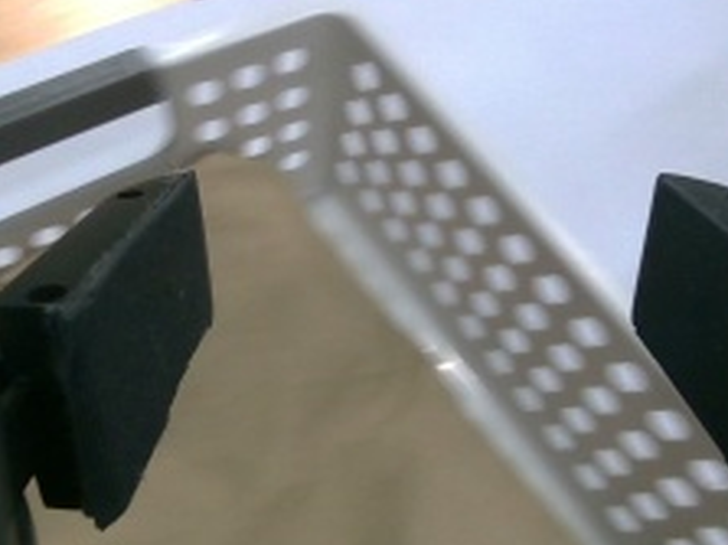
Where along the depth axis is point [426, 158], counting from the camera?
217mm.
Tell me how far into the scene point [282, 445] sits, measured from the camera.
209mm.
What's the range from the camera to point [674, 194]?
101mm.
Could you estimate how far point [416, 334] is from the camera?
252mm.
How long would a straight line from point [324, 429] to point [426, 158] be?
88mm.
